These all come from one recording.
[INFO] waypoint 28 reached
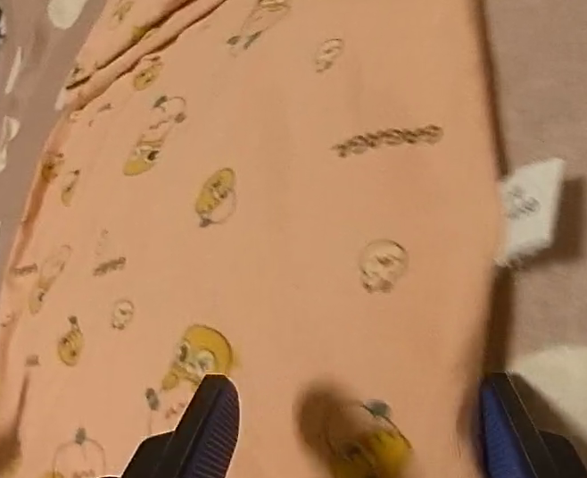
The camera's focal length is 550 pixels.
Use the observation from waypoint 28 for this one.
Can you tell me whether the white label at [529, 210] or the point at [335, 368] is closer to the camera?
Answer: the white label at [529, 210]
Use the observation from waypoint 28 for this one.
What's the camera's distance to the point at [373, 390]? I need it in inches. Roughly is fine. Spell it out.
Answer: five inches
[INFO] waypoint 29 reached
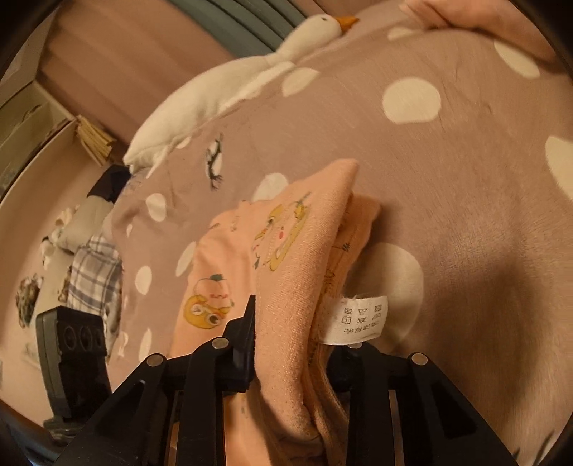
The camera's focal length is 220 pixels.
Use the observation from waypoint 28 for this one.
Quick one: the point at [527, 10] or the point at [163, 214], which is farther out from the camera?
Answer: the point at [163, 214]
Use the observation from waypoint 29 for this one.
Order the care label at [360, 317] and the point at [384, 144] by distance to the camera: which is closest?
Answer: the care label at [360, 317]
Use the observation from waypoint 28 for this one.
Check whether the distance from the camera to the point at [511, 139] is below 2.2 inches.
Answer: no
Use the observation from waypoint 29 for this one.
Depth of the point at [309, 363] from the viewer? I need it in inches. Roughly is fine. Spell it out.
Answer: three inches
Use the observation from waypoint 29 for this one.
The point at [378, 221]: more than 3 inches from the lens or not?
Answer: yes
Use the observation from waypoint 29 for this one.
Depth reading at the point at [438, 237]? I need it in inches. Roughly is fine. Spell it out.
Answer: four inches
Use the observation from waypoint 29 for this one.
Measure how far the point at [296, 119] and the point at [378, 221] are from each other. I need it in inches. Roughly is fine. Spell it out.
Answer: seven inches
